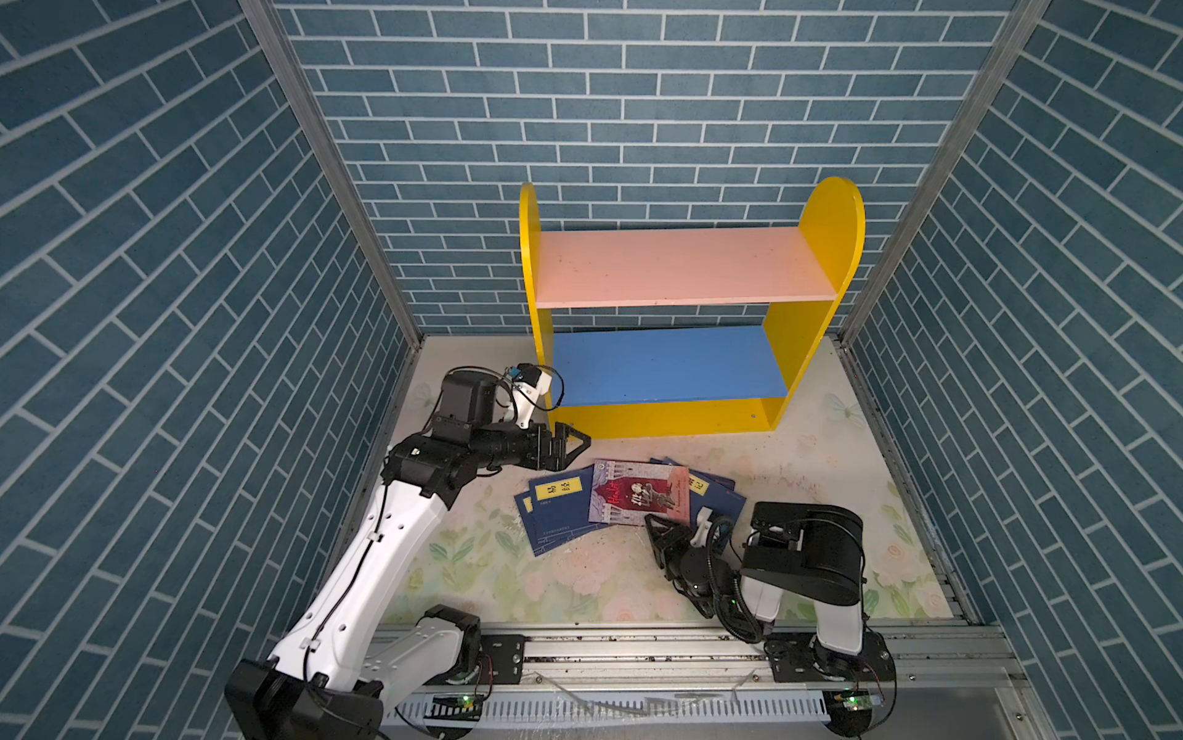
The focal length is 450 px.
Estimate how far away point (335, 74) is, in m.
0.804
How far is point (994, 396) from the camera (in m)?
0.796
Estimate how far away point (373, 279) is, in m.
1.099
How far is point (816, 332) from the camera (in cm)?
80.7
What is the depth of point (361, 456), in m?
1.042
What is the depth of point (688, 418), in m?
1.065
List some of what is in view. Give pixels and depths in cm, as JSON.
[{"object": "white slotted cable duct", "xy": [529, 702], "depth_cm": 71.6}, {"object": "navy book", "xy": [524, 501], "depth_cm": 92.7}]
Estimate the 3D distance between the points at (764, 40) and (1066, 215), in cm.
53.5
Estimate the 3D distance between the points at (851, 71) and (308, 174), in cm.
101.4
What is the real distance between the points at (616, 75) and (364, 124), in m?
0.488
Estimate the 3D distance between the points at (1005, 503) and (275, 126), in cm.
139.2
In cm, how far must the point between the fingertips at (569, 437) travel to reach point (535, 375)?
12.4
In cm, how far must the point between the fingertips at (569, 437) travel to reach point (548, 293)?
23.4
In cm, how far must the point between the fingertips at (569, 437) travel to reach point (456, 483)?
24.1
